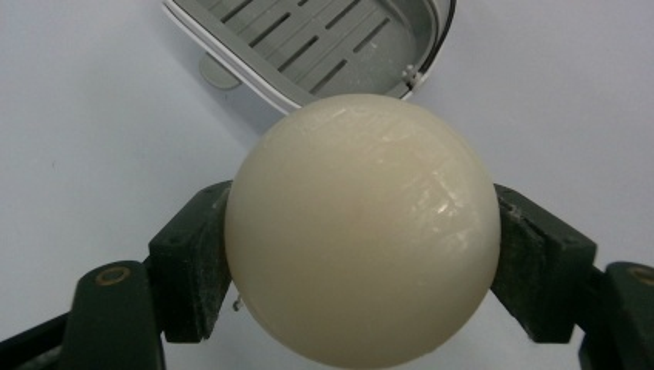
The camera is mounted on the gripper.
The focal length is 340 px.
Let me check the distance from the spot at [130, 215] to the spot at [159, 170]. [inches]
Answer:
1.1 inches
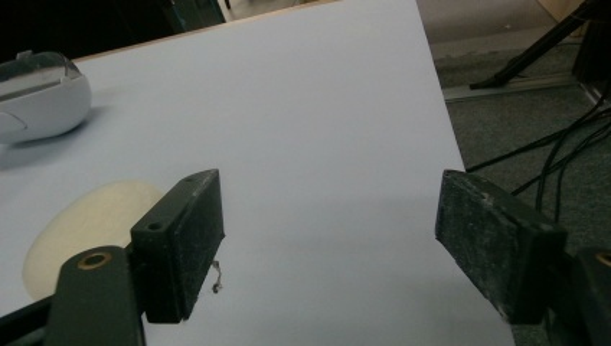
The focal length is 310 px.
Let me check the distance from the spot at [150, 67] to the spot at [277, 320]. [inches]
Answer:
15.4 inches
